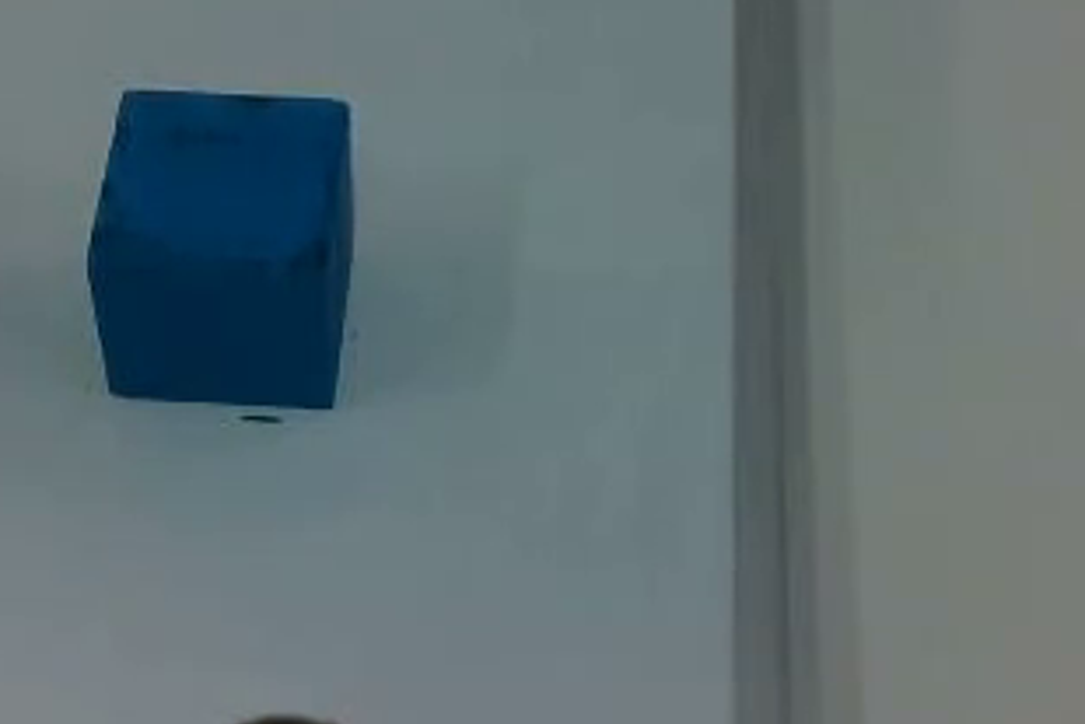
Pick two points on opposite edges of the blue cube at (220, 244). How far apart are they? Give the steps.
Real size ~ 6.6 cm
Edges: (211, 400), (229, 97)
Size in the image = sqrt((229 - 211)**2 + (400 - 97)**2) = 304 px
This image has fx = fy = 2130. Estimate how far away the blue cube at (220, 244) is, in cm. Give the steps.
Distance from the camera = focal length * real size / size in the image = 2130 * 6.6 / 304 = 46.2 cm
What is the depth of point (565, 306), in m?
0.484
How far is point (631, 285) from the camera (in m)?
0.487
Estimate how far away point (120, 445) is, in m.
0.461
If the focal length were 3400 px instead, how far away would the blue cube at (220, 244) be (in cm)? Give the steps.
Distance from the camera = focal length * real size / size in the image = 3400 * 6.6 / 304 = 73.8 cm
